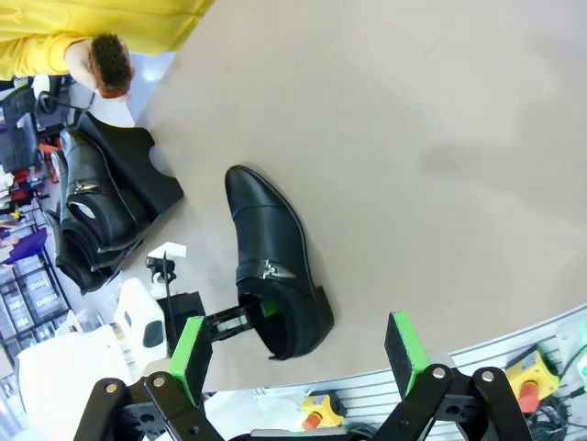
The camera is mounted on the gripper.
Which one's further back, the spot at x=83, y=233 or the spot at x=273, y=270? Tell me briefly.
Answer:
The more distant is the spot at x=83, y=233.
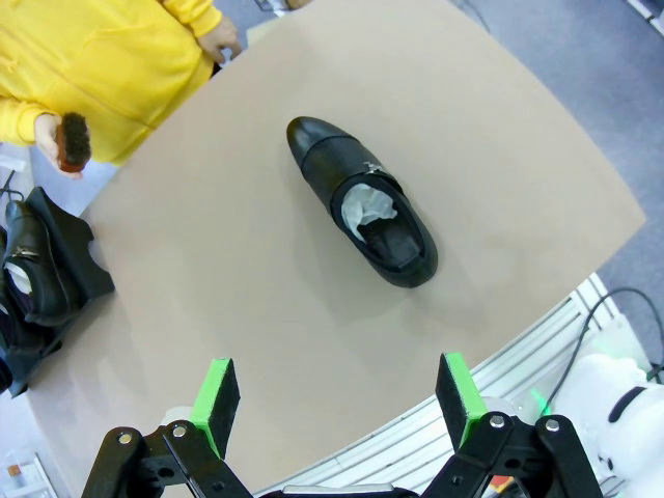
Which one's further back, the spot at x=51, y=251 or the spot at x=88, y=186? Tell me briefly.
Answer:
The more distant is the spot at x=88, y=186.
